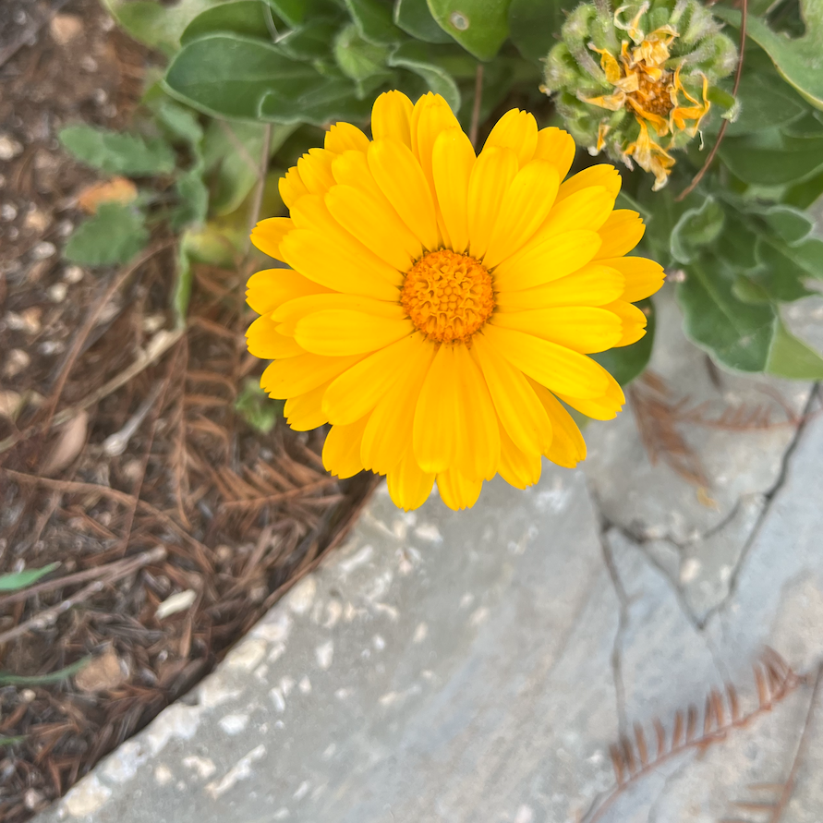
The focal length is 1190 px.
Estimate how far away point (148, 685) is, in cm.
24.9
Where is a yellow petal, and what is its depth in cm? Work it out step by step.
Location: (454, 417)
Edges: (449, 344), (460, 470)
Apparent size = sqrt((460 - 449)^2 + (470 - 344)^2) = 126 px
True size: about 2.0 cm
Depth = focal length * true size / apparent size = 1190 * 2.0 / 126 = 18.9 cm
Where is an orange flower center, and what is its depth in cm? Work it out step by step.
Location: (447, 296)
Edges: (416, 263), (478, 329)
Apparent size = sqrt((478 - 416)^2 + (329 - 263)^2) = 91 px
True size: about 1.5 cm
Depth = focal length * true size / apparent size = 1190 * 1.5 / 91 = 19.6 cm
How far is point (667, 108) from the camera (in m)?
0.181
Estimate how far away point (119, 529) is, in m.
0.256
